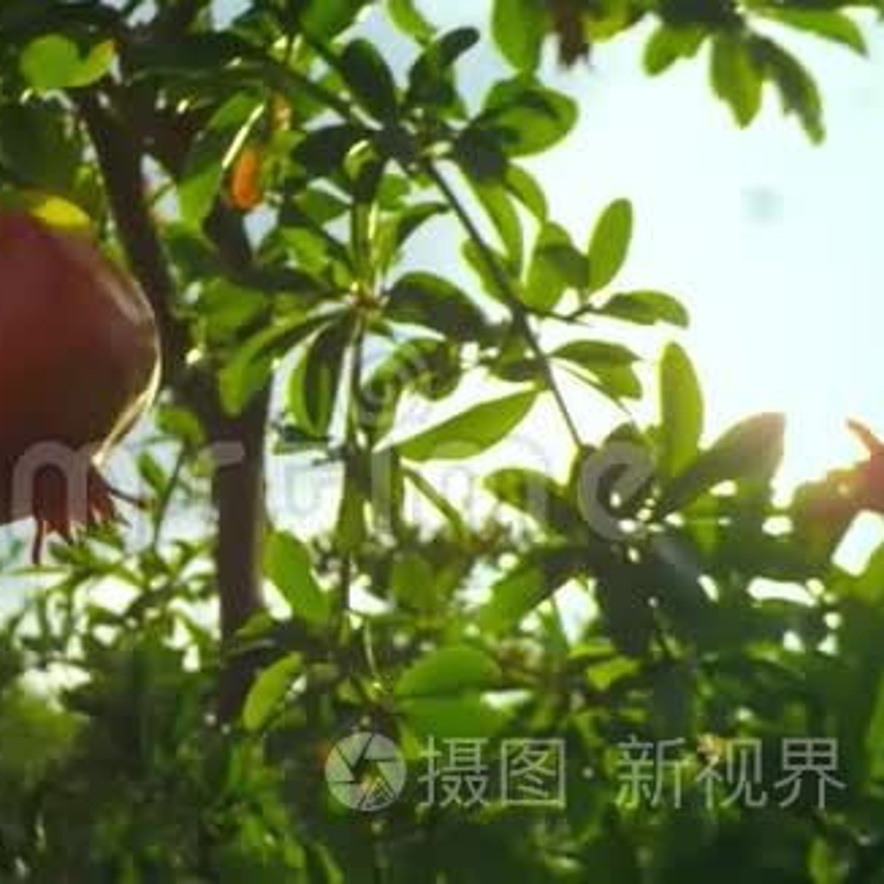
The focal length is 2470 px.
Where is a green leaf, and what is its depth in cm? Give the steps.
Pixel: (470, 429)
Opposite edges: (402, 456), (535, 402)
Size in pixels = sqrt((535 - 402)^2 + (456 - 402)^2) = 144 px
True size: about 4.5 cm
Distance = focal length * true size / size in pixels = 2470 * 4.5 / 144 = 77.2 cm
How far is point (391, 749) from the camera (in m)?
0.80
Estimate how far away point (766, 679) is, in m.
0.69
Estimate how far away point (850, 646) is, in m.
0.66
